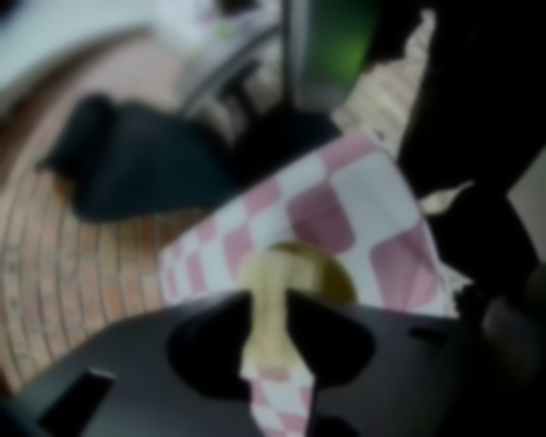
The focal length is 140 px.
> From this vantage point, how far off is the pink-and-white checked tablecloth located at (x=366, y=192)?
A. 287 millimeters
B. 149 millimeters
B
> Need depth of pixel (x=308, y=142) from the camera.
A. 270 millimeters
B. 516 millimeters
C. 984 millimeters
B
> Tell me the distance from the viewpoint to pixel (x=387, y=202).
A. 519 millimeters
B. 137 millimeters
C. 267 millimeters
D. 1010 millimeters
B
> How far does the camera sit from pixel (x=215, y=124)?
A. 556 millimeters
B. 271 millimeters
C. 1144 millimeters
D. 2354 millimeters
C
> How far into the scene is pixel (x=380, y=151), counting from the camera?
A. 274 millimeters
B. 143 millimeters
B
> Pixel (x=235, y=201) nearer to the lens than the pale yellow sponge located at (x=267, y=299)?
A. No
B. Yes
A
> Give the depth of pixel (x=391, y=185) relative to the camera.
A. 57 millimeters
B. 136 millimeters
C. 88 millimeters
B
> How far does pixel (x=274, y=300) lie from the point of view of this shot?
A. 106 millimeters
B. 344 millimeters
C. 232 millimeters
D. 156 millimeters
A
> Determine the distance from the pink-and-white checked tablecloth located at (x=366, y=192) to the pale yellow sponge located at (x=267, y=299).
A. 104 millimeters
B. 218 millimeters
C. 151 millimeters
C
